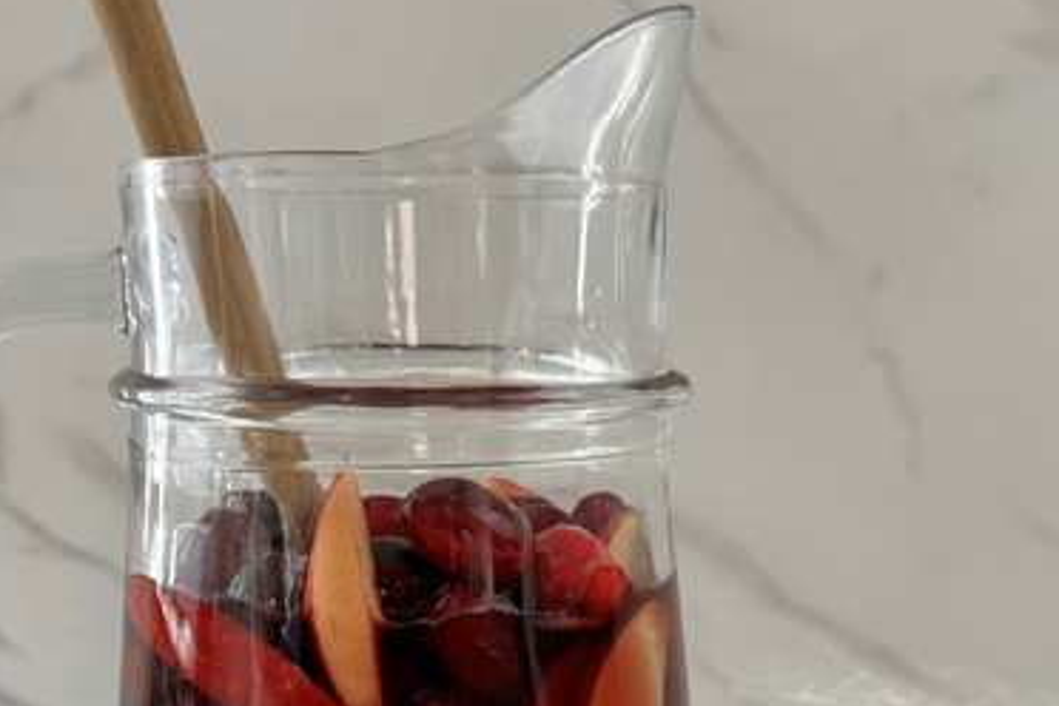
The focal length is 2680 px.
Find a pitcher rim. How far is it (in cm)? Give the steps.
Position in the image: (365, 177)
Edges: (120, 166), (661, 189)
Size in the image = sqrt((661 - 120)^2 + (189 - 166)^2) = 541 px
Real size: about 9.2 cm
Depth = focal length * real size / size in the image = 2680 * 9.2 / 541 = 45.6 cm
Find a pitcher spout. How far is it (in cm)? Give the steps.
Position in the image: (579, 112)
Edges: (391, 166), (687, 61)
Size in the image = sqrt((687 - 391)^2 + (166 - 61)^2) = 314 px
Real size: about 5.4 cm
Depth = focal length * real size / size in the image = 2680 * 5.4 / 314 = 46.1 cm
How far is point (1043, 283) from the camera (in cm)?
56.7
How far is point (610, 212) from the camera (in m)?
0.466
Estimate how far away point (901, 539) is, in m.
0.587
